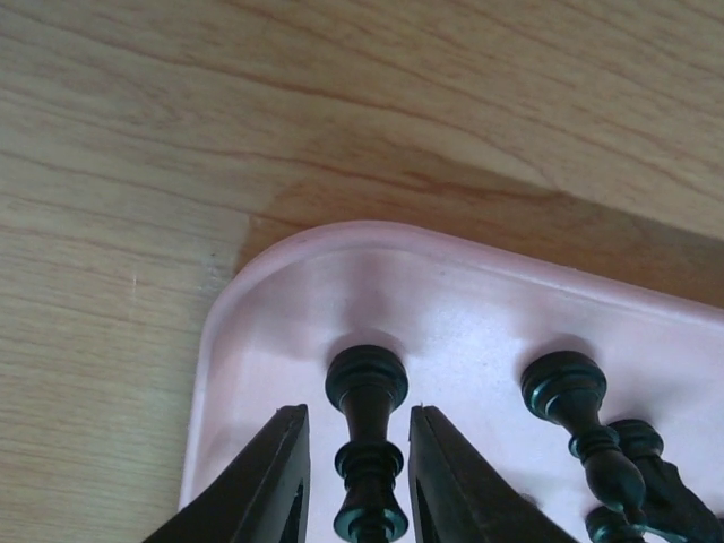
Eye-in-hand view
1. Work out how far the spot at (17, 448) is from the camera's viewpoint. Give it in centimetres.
About 12.5 centimetres
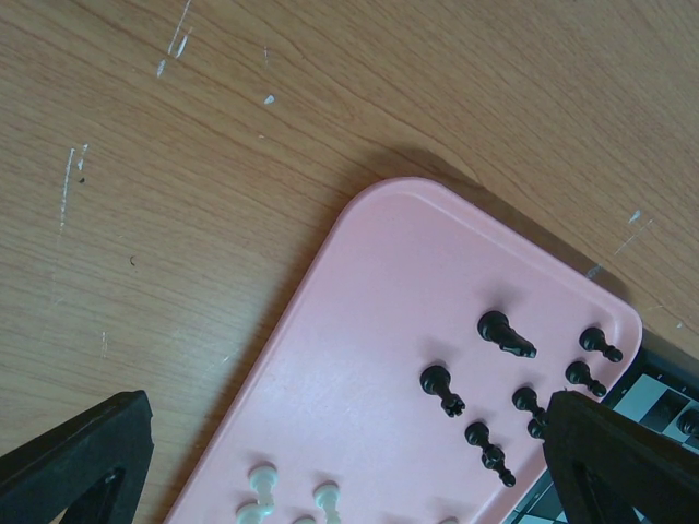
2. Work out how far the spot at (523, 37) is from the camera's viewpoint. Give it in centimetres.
About 18.6 centimetres
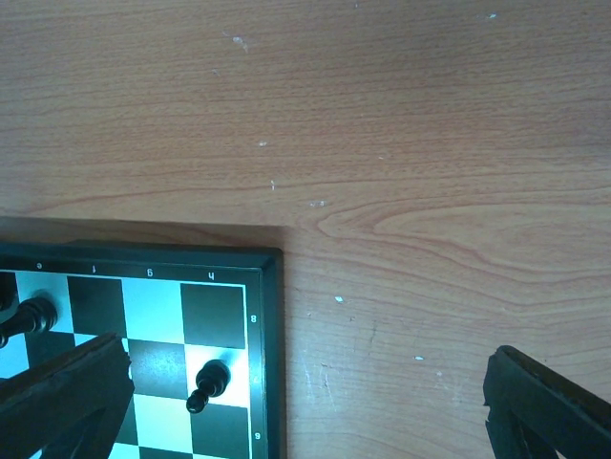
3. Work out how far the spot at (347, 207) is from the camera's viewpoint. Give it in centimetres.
About 17.4 centimetres
